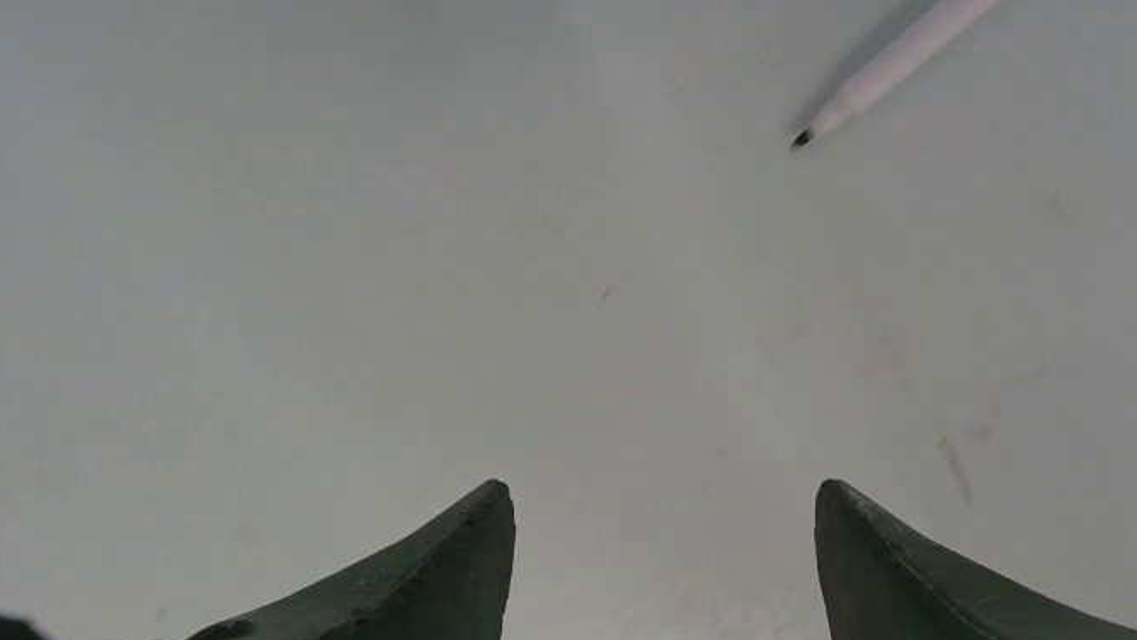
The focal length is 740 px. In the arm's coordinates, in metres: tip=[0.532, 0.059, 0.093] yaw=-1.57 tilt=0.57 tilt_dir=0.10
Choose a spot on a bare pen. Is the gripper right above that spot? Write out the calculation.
Bare pen: pixel (896, 60)
Going straight down, the gripper lands at: (683, 379)
Error right in the image ≈ 0.058 m
Error up in the image ≈ 0.089 m
Image right, in the arm's axes = (cos(yaw), sin(yaw)) = (cos(-1.57), sin(-1.57)) = (0.001, -1.000)
Image up, in the arm's axes = (-sin(yaw), cos(yaw)) = (1.000, 0.001)
Move = error right * image right + error up * image up = 0.058 * (0.001, -1.000) + 0.089 * (1.000, 0.001) = (0.089, -0.058) m
Target = tip + move = (0.532, 0.059) + (0.089, -0.058) = (0.621, 0.001) m
Distance to move = sqrt(0.089^2 + (-0.058)^2) = 0.106 m
Lined up (within 0.02 m)? 0.106 >= 0.02, so no
